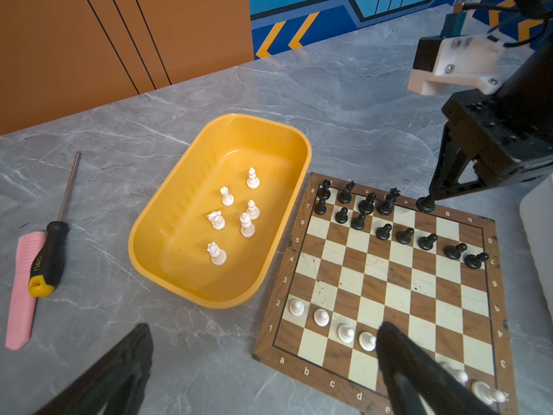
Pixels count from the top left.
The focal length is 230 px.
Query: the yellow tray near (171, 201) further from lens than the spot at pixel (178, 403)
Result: Yep.
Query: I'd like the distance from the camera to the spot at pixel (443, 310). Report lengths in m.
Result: 0.261 m.
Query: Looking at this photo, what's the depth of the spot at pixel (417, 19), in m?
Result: 0.594 m.
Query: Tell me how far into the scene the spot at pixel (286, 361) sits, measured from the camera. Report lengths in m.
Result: 0.240 m.
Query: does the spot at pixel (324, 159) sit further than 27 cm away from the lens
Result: Yep.
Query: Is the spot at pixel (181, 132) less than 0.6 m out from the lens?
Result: Yep.
